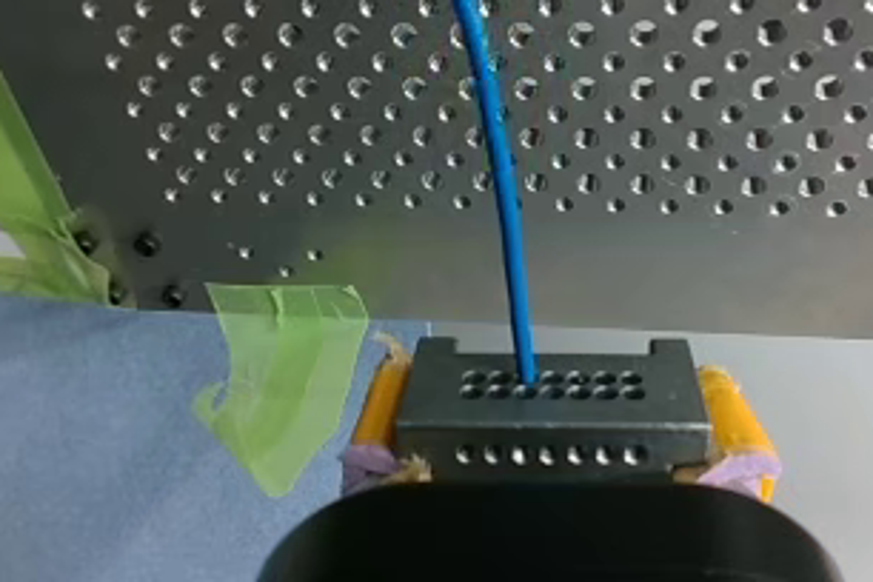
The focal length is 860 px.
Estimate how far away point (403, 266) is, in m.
0.363
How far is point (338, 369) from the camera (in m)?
0.386
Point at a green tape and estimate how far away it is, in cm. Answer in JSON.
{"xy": [292, 329], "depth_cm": 39.7}
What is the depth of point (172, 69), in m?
0.311
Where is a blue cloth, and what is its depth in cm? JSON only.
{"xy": [92, 489], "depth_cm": 52.5}
